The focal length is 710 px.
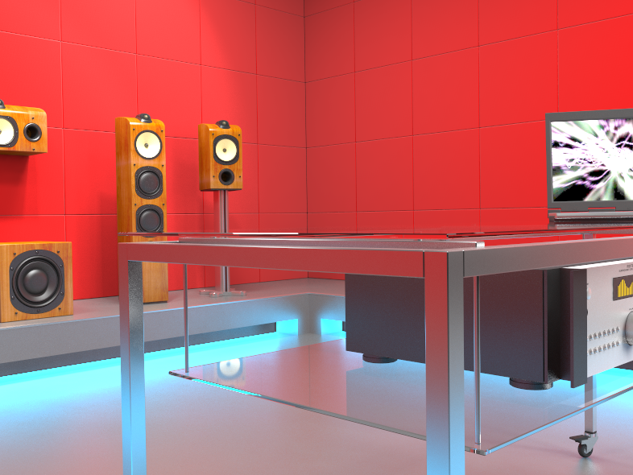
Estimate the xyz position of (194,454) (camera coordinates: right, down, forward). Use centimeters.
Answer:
(-37, 66, 214)

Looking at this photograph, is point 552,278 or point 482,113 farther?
point 482,113

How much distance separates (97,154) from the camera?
4.21 meters

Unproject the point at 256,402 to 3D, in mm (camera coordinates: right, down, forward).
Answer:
(-232, 637, 2739)

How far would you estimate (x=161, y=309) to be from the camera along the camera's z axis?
362 cm

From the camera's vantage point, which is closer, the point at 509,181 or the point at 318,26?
the point at 509,181

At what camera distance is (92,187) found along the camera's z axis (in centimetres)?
419

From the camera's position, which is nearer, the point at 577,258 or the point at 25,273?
the point at 577,258

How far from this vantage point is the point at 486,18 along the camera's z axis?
4.41 meters

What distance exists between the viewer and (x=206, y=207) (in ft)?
15.8

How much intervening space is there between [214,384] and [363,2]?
14.8 feet

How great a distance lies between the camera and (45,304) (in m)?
3.34

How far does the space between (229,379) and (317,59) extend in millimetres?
4649

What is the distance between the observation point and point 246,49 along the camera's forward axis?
506cm

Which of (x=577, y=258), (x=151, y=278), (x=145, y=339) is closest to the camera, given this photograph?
(x=577, y=258)

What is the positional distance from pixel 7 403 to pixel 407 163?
9.88ft

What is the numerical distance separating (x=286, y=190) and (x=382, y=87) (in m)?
1.04

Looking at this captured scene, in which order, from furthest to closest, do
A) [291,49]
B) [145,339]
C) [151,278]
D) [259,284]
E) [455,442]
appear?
[291,49], [259,284], [151,278], [145,339], [455,442]

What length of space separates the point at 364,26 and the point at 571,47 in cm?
154

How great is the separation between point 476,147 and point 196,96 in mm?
1848

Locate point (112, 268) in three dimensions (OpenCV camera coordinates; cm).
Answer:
(-124, 19, 429)

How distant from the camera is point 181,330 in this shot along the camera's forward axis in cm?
371

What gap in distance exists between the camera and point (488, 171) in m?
4.43
